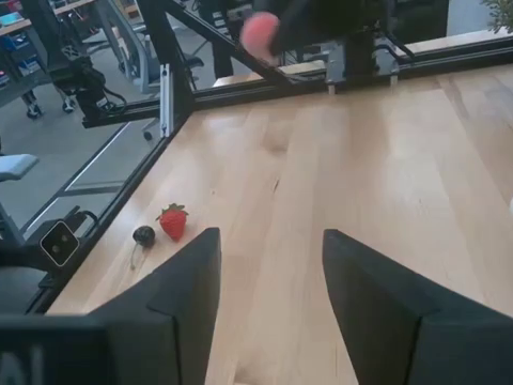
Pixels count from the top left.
Is the strawberry located at (171, 218) right of the gripper or left of it?
Going by the photo, left.

How far must you still advance to be level with the strawberry located at (171, 218)?
28.1cm or so.

